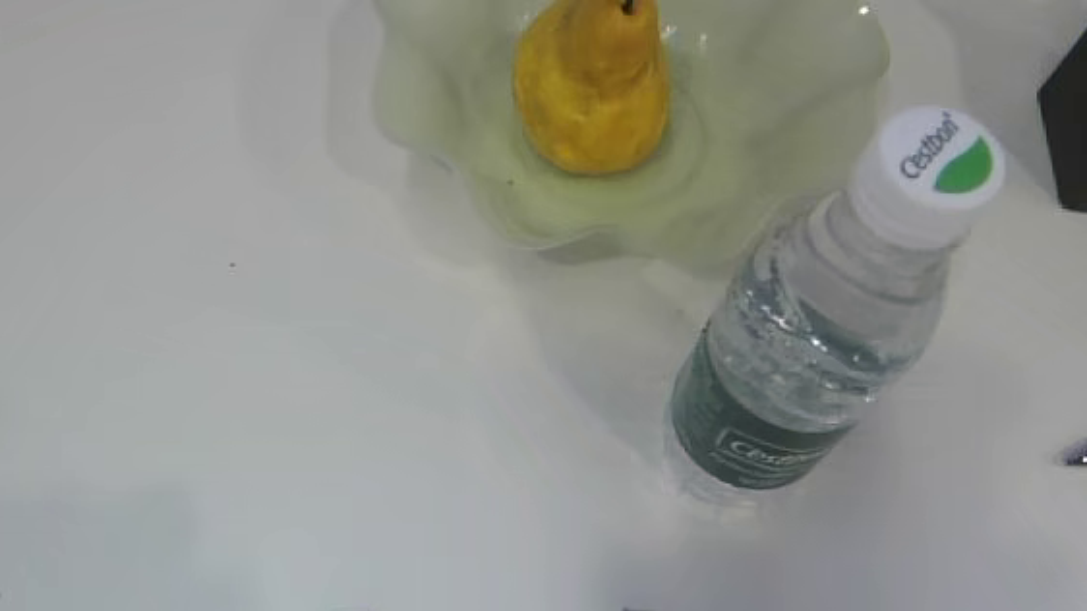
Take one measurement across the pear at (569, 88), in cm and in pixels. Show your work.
Real span ≈ 6.4 cm
Endpoints: (513, 88), (666, 88)
Span in the image = 666 - 513 = 153 px
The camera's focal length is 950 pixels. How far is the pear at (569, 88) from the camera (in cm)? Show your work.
Depth = focal length · real span / span in the image = 950 · 6.4 / 153 = 39.7 cm
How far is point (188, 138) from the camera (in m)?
0.442
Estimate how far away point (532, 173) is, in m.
0.437
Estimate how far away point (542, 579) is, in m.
0.364
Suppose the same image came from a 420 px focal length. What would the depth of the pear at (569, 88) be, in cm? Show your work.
Depth = focal length · real span / span in the image = 420 · 6.4 / 153 = 17.6 cm
